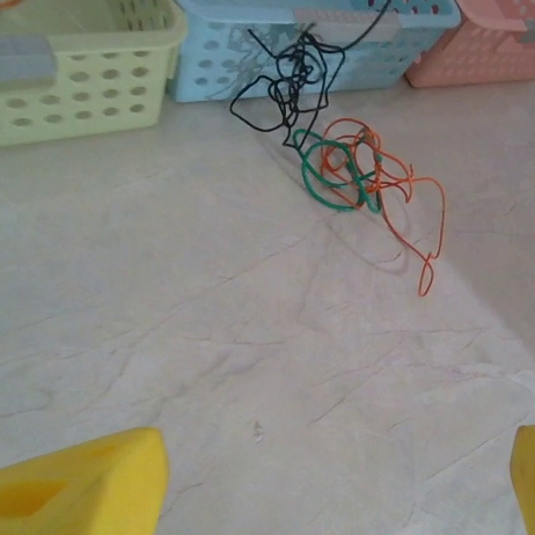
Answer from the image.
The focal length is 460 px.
When the pink basket seen at (507, 39) is dragged toward the photo's centre, which side of it trails, left or right?
=> Right
Which side border of the image, left or right, has more space between it and the pink basket seen at (507, 39)?
=> Left
With col = 1 - int(2 * x / width), which index would the yellow basket seen at (114, 46) get, column 1 or column 0?
=> Column 1
